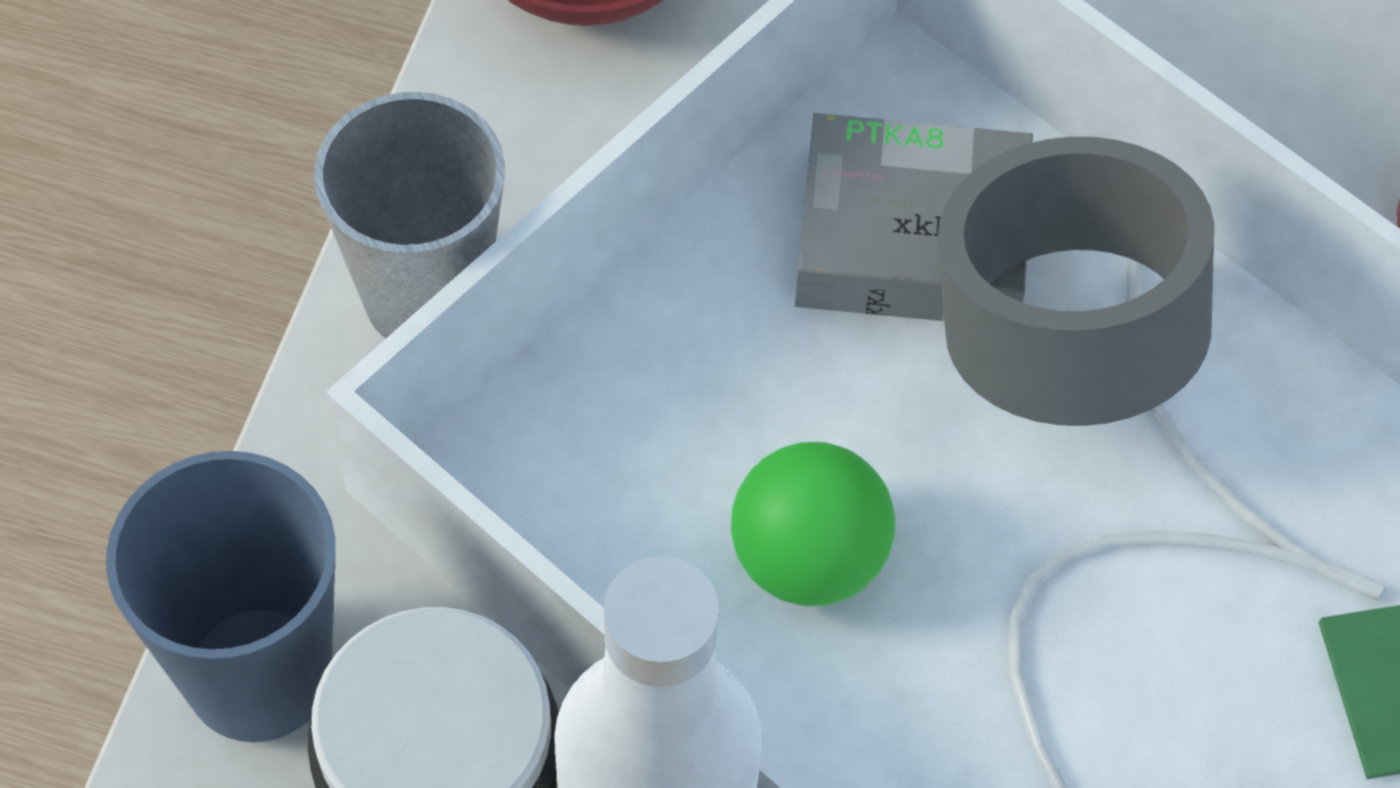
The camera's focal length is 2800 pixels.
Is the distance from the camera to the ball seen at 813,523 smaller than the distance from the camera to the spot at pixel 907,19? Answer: Yes
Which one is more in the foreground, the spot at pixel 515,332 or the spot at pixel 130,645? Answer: spot at pixel 515,332
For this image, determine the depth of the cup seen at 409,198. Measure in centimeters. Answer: 102.0
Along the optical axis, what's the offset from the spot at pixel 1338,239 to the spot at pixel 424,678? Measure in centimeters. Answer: -14.5
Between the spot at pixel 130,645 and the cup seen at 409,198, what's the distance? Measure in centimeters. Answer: 71.2
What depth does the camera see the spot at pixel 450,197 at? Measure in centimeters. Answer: 101.7
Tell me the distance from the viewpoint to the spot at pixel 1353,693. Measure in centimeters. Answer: 96.2
